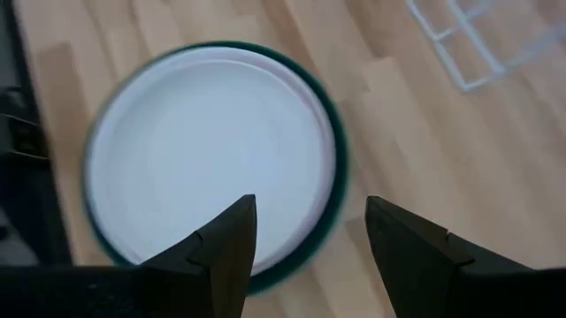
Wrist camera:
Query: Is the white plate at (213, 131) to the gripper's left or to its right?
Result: left
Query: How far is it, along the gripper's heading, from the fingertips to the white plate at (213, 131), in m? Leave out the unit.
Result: 0.181
